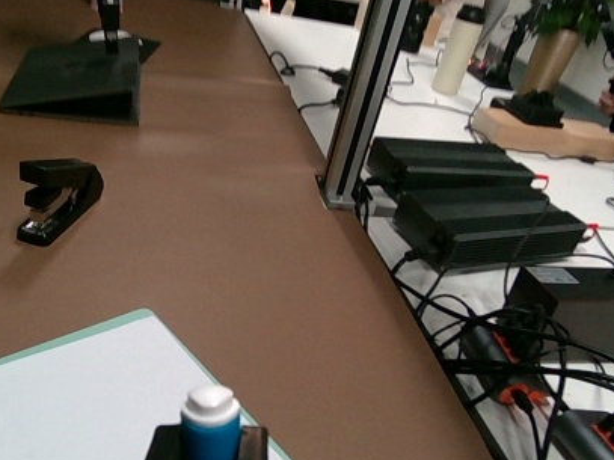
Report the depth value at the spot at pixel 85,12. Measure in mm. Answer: 1424
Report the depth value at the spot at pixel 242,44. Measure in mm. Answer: 1476
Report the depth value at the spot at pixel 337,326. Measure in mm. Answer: 606
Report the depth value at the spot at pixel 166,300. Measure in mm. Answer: 575
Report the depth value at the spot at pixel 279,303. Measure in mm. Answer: 615
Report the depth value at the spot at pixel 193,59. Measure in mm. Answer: 1279
